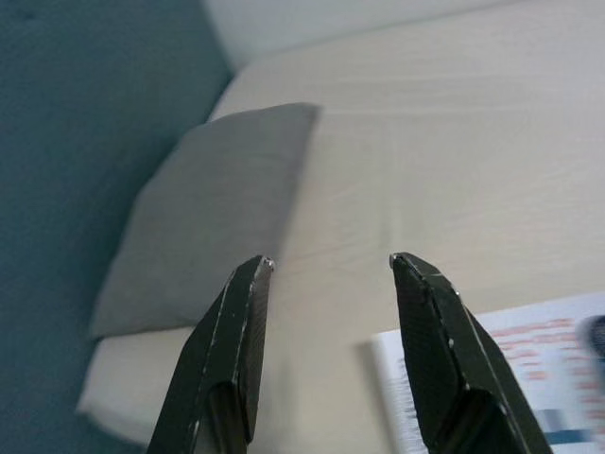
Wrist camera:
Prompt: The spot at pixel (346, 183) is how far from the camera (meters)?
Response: Around 0.582 m

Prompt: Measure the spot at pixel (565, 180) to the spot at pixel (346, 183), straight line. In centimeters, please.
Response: Around 27.7 cm

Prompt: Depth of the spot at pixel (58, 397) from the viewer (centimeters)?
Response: Around 48.0 cm

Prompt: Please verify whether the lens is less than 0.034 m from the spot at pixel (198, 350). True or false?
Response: False

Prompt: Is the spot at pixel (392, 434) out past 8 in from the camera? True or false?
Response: True

